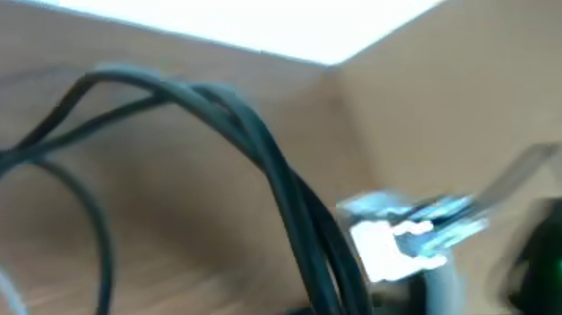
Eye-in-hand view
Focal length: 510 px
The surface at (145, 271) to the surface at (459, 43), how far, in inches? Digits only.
26.9

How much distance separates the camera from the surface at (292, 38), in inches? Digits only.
33.1

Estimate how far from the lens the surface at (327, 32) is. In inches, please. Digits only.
33.9

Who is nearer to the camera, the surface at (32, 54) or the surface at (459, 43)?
surface at (32, 54)

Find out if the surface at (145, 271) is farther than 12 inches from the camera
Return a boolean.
true

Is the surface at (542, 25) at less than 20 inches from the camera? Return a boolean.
false

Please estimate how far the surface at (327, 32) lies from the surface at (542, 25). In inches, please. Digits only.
14.4

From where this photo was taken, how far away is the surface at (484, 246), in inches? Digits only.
35.0

